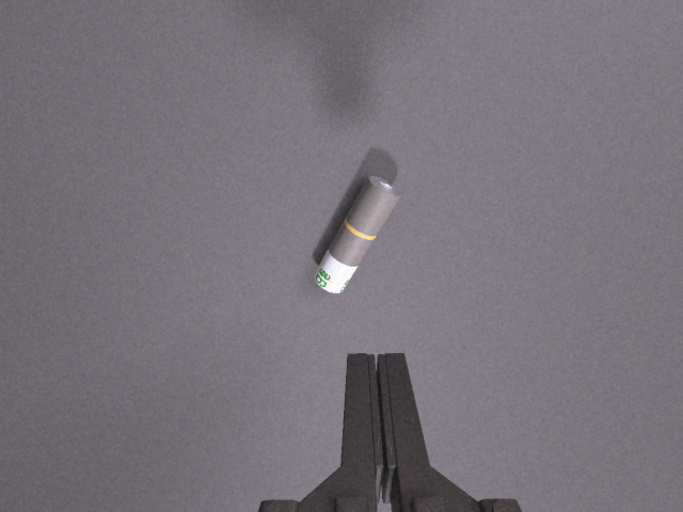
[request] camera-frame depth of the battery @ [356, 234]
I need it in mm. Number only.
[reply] 172
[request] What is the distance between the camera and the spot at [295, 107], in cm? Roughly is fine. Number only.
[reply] 16
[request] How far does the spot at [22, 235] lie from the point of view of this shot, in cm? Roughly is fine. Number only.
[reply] 18
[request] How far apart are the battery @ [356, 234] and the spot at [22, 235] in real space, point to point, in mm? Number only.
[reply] 137
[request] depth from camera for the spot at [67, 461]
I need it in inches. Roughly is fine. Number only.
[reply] 10
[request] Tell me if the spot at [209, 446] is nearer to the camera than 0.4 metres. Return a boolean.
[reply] true
